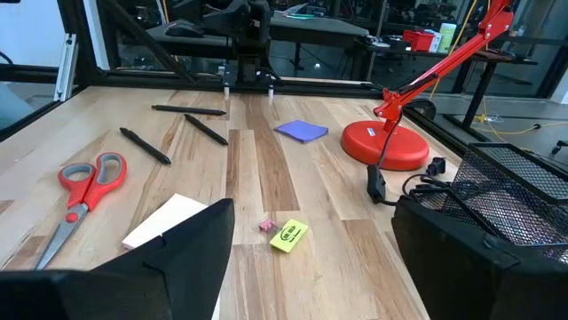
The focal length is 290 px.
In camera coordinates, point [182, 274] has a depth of 6.5 centimetres.
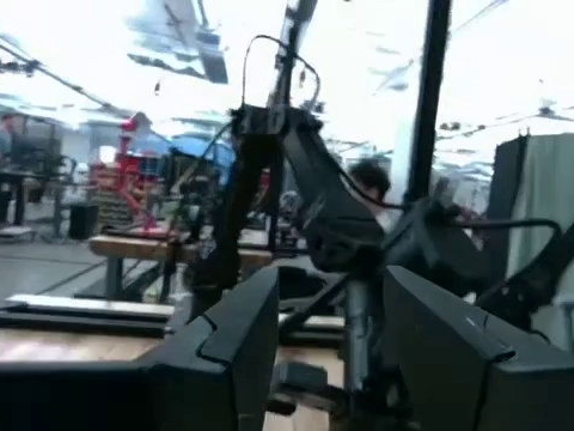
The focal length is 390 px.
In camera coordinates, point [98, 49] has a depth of 457.8 centimetres.
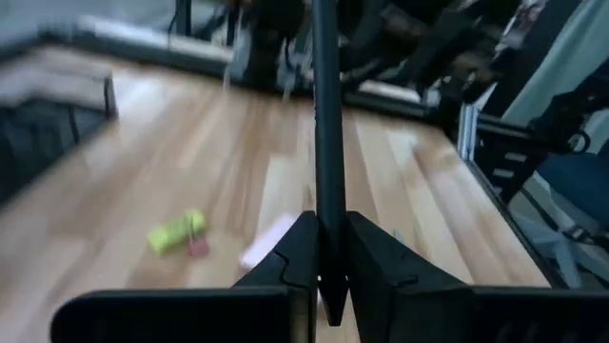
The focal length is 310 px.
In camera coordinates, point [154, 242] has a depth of 25.8 centimetres.
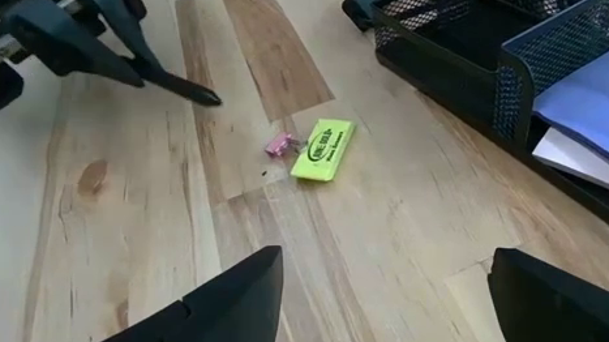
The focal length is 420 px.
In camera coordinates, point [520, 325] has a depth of 8.3 centimetres.
